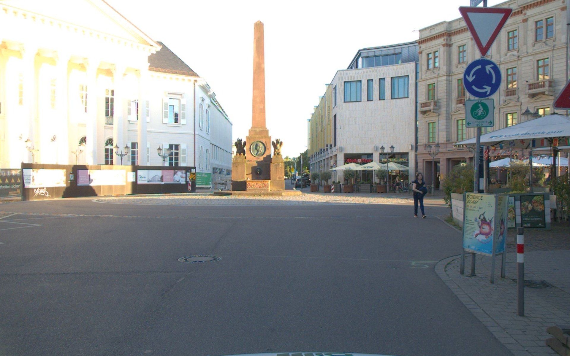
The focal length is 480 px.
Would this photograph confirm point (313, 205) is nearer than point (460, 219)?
No

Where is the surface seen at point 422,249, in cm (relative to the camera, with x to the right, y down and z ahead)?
(280, 150, 1013)

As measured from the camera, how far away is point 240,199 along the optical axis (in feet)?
89.5

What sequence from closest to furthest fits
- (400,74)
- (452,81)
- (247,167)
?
(247,167), (452,81), (400,74)

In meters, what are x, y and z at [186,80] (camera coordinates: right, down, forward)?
(-12.55, -10.91, 58.11)

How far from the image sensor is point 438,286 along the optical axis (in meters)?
6.66

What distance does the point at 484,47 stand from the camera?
7392mm

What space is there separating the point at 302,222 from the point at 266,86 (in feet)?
65.4

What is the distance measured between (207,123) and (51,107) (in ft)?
74.5

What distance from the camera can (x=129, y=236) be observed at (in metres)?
11.8

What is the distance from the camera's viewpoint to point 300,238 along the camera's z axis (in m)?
11.6

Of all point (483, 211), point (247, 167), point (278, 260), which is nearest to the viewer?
point (278, 260)

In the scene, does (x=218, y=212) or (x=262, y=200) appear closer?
(x=218, y=212)

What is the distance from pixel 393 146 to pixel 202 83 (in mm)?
24633

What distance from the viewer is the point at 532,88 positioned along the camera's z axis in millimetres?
41877

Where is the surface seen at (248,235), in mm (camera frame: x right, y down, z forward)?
(-1043, 1451, 12138)

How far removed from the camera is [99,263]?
26.7ft

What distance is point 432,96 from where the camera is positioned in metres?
52.8

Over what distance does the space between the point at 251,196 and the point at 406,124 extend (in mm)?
30979

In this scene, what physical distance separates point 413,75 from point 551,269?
163 ft

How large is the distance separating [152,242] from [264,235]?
9.43 feet

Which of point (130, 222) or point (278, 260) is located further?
point (130, 222)

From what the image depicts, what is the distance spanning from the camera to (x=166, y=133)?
57.3 m
